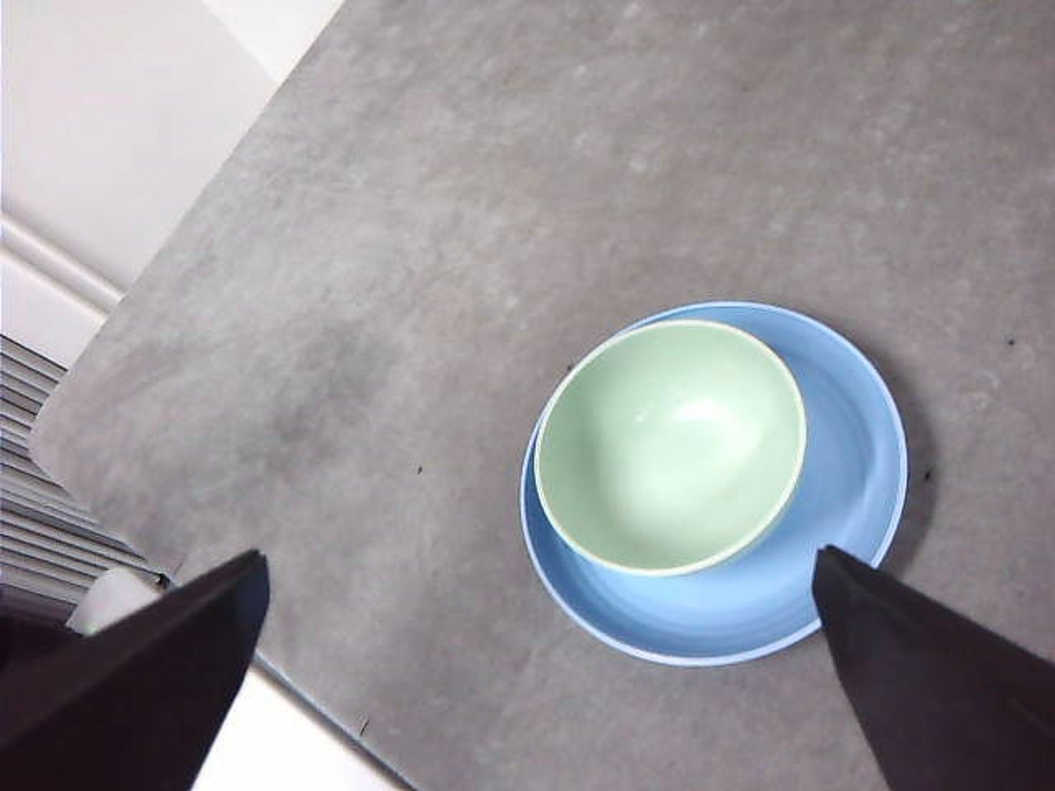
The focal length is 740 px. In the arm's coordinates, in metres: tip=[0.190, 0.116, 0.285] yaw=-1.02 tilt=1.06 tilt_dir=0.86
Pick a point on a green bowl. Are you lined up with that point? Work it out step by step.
Green bowl: at (671, 449)
Going straight down, the gripper lands at: (832, 784)
Offset right in the image ≈ -0.048 m
Offset up in the image ≈ 0.168 m
Image right, in the arm's axes = (cos(yaw), sin(yaw)) = (cos(-1.02), sin(-1.02)) = (0.523, -0.852)
Image up, in the arm's axes = (-sin(yaw), cos(yaw)) = (0.852, 0.523)
Move = offset right * image right + offset up * image up = -0.048 * (0.523, -0.852) + 0.168 * (0.852, 0.523) = (0.118, 0.129) m
New position = tip + move = (0.190, 0.116) + (0.118, 0.129) = (0.308, 0.245) m
Length of the move = sqrt(0.118^2 + 0.129^2) = 0.175 m
Lined up (within 0.02 m)? 0.175 >= 0.02, so no
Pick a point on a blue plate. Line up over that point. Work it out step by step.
Blue plate: at (727, 613)
Going straight down, the gripper lands at: (832, 784)
Offset right in the image ≈ -0.032 m
Offset up in the image ≈ 0.075 m
Image right, in the arm's axes = (cos(yaw), sin(yaw)) = (cos(-1.02), sin(-1.02)) = (0.523, -0.852)
Image up, in the arm's axes = (-sin(yaw), cos(yaw)) = (0.852, 0.523)
Move = offset right * image right + offset up * image up = -0.032 * (0.523, -0.852) + 0.075 * (0.852, 0.523) = (0.047, 0.066) m
New position = tip + move = (0.190, 0.116) + (0.047, 0.066) = (0.237, 0.182) m
Length of the move = sqrt(0.047^2 + 0.066^2) = 0.081 m
Lined up before the move (within 0.02 m)? 0.081 >= 0.02, so no
